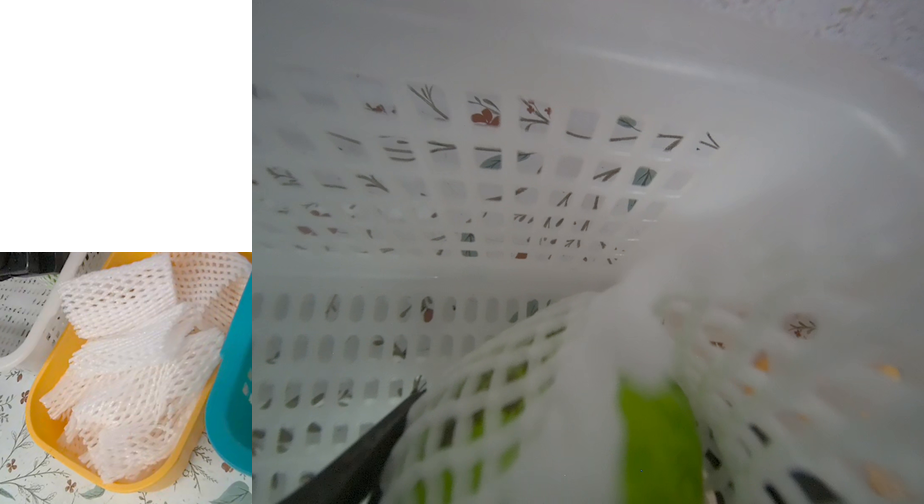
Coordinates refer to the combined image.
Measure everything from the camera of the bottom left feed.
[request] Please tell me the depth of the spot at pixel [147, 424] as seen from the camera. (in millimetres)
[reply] approximately 278 mm
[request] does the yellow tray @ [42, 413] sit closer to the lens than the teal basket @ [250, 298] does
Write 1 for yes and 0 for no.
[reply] 0
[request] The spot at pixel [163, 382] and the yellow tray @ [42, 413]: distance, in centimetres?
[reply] approximately 13.2 cm
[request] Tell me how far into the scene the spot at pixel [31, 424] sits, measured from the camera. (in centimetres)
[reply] approximately 31.9 cm
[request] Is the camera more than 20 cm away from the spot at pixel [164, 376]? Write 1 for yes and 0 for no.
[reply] 1
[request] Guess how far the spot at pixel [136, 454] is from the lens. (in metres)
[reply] approximately 0.267 m
